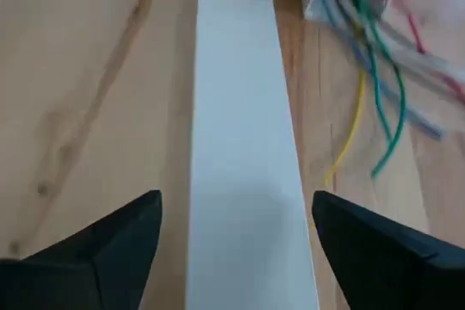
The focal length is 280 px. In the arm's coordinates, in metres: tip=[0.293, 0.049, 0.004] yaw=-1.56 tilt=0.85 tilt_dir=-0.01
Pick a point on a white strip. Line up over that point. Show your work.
White strip: at (250, 263)
Where the gripper would land: (235, 215)
Error right in the image ≈ 0.006 m
Error up in the image ≈ -0.020 m
Image right, in the arm's axes = (cos(yaw), sin(yaw)) = (cos(-1.56), sin(-1.56)) = (0.011, -1.000)
Image up, in the arm's axes = (-sin(yaw), cos(yaw)) = (1.000, 0.011)
Move = error right × image right + error up × image up = 0.006 × (0.011, -1.000) + (-0.020) × (1.000, 0.011) = (-0.020, -0.006) m
Target = tip + move = (0.293, 0.049) + (-0.020, -0.006) = (0.273, 0.043) m
Length of the move = √((-0.020)² + (-0.006)²) = 0.021 m
Already lined up (within 0.02 m)? 0.021 ≥ 0.02, so no
